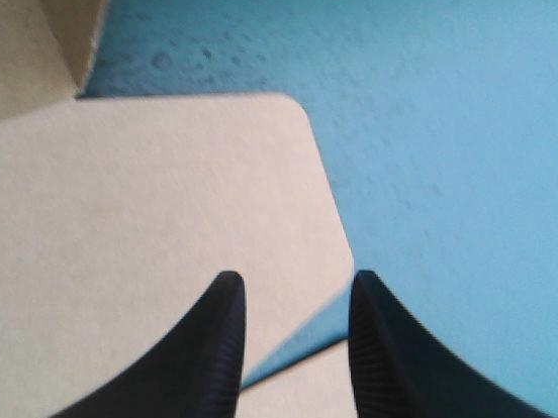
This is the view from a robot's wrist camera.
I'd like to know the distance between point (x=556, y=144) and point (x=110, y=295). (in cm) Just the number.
29.9
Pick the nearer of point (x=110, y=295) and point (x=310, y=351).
point (x=110, y=295)
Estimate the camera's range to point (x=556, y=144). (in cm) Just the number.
33.8
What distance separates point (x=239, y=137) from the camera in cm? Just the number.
26.8
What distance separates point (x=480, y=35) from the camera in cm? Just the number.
30.9
